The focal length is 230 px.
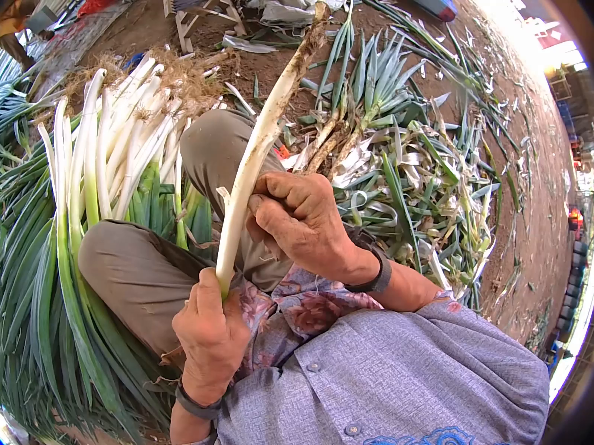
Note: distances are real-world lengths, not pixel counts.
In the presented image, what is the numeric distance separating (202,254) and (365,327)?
0.473 meters

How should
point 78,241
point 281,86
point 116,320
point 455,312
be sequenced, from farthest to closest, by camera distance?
point 116,320, point 78,241, point 455,312, point 281,86

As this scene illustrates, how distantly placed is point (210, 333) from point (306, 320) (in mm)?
141

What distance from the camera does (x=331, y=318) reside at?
28.9 centimetres

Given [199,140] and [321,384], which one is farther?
[199,140]

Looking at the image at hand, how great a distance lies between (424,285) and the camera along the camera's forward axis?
266 millimetres

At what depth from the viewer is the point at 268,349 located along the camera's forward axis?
0.842ft

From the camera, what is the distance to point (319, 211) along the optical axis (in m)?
0.174

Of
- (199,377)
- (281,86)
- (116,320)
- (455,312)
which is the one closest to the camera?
(281,86)

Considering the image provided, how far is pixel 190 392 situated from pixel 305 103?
816mm

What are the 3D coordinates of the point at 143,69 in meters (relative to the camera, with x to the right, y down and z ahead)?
(-0.413, -0.434, 0.418)

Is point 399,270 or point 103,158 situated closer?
point 399,270

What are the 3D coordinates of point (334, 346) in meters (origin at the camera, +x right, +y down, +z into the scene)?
(0.042, 0.128, 0.212)

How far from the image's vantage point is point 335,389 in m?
0.168

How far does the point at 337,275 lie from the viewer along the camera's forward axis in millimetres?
196

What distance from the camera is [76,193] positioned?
25.7 centimetres

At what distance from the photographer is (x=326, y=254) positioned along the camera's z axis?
17.8 cm

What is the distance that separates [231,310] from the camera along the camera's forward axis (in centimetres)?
21.3

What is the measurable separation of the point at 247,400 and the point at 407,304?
22.4 centimetres

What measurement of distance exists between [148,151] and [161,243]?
21.3 cm

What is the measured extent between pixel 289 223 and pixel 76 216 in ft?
1.263

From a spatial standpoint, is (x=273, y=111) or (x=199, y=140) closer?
(x=273, y=111)

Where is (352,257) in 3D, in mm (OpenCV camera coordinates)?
(48, 30, 195)
